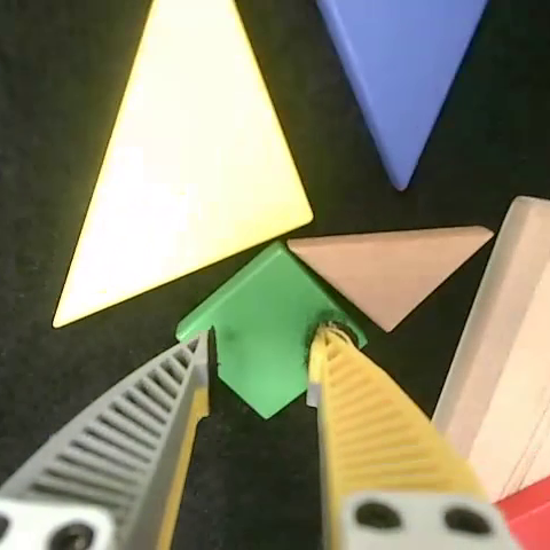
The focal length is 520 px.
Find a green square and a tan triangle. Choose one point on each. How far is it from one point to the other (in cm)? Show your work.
Green square: pixel (265, 315), depth ≈ 12.5 cm
Tan triangle: pixel (385, 269), depth ≈ 12.4 cm
Offset across the image ≈ 3.1 cm
Depth offset = 12.5 - 12.4 = 0.1 cm
Total distance = √(offset across the image² + depth offset²) = √(3.1² + 0.1²) = 3.1 cm
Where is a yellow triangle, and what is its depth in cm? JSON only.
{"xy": [190, 171], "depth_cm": 11.6}
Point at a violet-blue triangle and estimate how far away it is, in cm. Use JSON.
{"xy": [402, 68], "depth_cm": 11.0}
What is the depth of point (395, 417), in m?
0.098
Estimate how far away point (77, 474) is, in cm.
8.3
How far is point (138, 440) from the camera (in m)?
0.091
